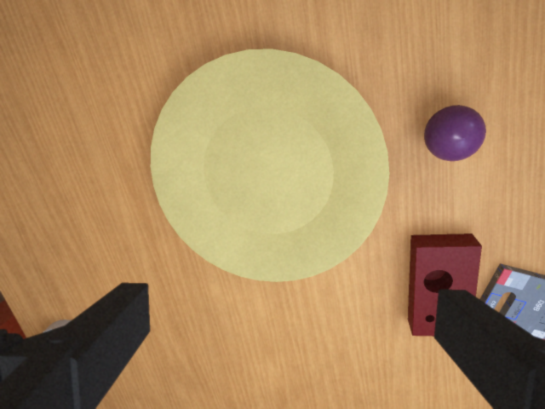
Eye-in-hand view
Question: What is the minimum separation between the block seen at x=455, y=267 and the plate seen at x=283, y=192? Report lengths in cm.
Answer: Around 4 cm

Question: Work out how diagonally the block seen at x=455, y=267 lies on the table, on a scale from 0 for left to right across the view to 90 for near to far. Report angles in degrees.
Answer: Around 84°

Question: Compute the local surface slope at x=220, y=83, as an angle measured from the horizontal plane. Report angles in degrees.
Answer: Around 19°

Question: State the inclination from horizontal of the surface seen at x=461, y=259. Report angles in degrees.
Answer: Around 0°

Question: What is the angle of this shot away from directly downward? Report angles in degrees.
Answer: Around 24°

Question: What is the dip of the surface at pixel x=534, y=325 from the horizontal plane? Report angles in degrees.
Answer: Around 0°

